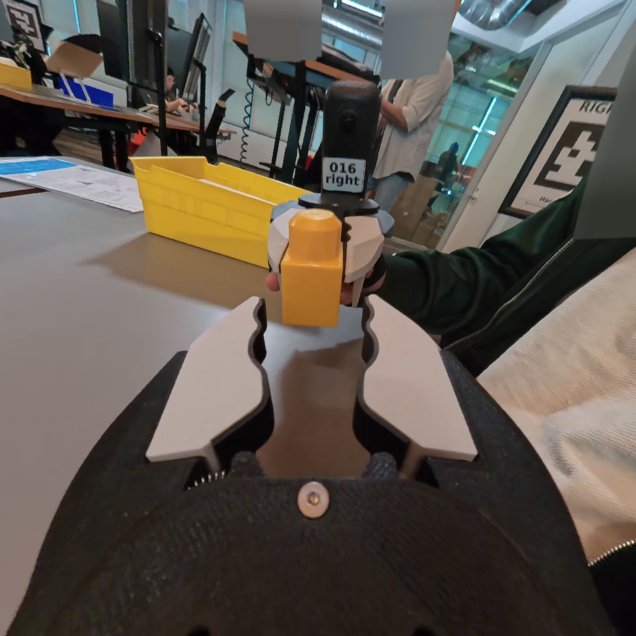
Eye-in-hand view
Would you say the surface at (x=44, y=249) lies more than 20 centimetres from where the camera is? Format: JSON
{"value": true}
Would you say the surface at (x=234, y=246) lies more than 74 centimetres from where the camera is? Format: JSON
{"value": false}
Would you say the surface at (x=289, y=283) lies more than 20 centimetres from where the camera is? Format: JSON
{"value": false}
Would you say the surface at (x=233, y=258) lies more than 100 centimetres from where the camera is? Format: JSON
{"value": false}
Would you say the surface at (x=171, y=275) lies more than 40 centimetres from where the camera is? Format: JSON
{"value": false}
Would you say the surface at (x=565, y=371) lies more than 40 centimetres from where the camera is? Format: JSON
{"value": false}
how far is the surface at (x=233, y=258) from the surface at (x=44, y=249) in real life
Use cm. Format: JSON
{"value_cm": 21.9}
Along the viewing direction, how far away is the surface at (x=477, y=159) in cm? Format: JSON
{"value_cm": 378.0}
